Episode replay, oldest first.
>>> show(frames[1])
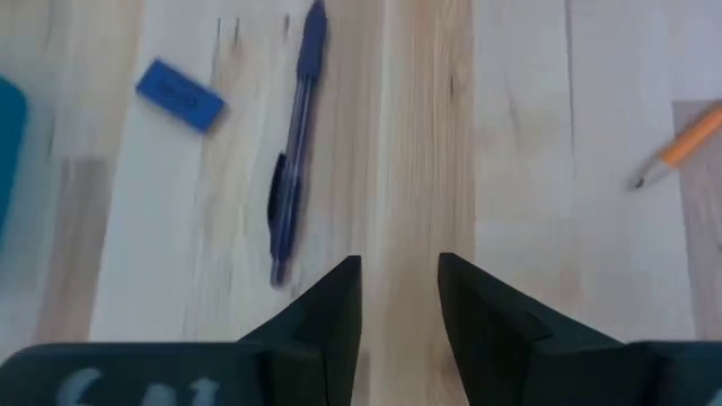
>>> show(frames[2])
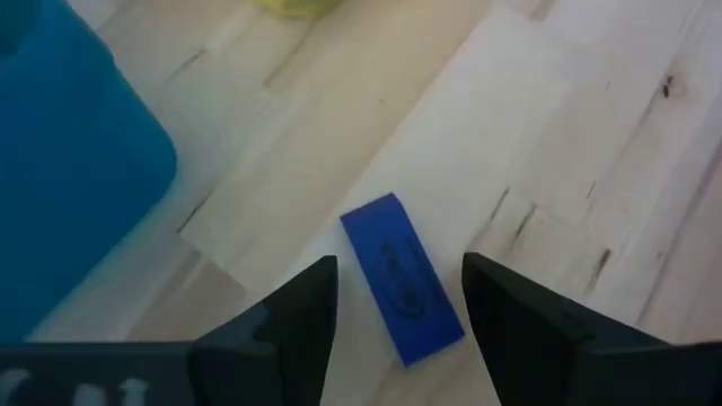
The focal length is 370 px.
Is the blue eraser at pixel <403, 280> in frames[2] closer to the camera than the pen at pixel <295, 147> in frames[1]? Yes.
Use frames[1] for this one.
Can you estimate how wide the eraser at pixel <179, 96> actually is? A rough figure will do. About 2 cm.
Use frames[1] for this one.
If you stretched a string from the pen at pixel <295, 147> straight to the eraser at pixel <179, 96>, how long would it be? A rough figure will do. About 6 cm.
